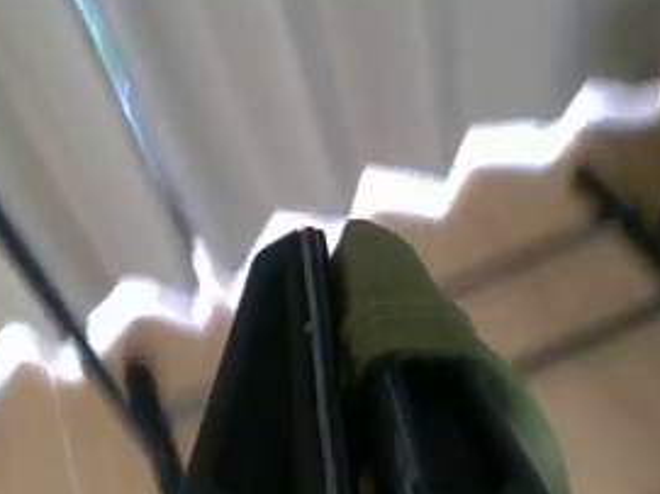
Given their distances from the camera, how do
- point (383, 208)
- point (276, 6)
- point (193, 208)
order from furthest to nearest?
point (383, 208) > point (193, 208) > point (276, 6)

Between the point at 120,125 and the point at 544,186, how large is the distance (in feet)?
2.120

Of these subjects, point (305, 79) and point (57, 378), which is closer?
point (305, 79)

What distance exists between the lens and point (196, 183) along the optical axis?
1.078 m

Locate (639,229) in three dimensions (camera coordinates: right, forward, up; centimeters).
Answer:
(41.8, 113.5, 2.3)

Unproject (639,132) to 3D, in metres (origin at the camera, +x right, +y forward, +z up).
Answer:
(0.464, 1.267, 0.174)

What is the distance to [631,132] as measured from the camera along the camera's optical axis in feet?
4.166

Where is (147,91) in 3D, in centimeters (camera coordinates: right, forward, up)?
(-22.3, 95.3, 18.7)

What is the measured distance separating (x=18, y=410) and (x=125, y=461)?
0.209m

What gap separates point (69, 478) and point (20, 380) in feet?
0.663

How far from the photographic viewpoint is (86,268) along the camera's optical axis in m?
1.144

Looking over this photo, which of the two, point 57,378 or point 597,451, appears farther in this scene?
point 57,378

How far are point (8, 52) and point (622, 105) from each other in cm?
89.8

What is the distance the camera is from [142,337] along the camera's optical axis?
3.965ft

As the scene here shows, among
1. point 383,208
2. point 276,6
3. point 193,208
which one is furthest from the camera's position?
point 383,208

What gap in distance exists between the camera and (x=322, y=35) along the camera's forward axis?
102.4 centimetres

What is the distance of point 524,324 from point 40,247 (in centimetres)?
66.9

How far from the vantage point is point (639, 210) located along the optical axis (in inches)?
45.35

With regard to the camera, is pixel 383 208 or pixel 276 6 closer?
pixel 276 6

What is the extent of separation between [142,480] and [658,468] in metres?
0.646

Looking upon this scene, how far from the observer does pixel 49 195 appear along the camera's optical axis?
3.413ft

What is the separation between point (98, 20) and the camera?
2.838 ft

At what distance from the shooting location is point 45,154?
3.291ft
